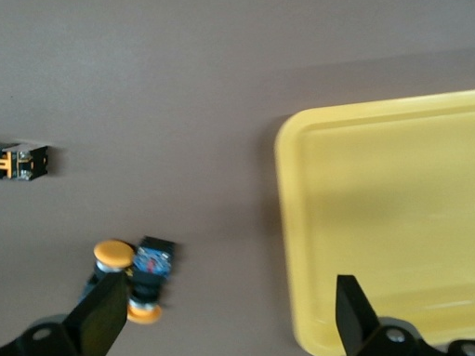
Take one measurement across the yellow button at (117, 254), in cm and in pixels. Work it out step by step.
Real size ≈ 3.7 cm
Edges: (94, 254), (133, 254)
Size in the image = 133 - 94 = 39 px
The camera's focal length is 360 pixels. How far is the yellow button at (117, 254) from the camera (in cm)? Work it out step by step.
Distance = focal length * real size / size in the image = 360 * 3.7 / 39 = 34.2 cm
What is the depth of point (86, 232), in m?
0.38
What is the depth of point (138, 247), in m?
0.36
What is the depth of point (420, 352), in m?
0.10
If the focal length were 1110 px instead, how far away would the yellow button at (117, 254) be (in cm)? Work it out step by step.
Distance = focal length * real size / size in the image = 1110 * 3.7 / 39 = 105.3 cm
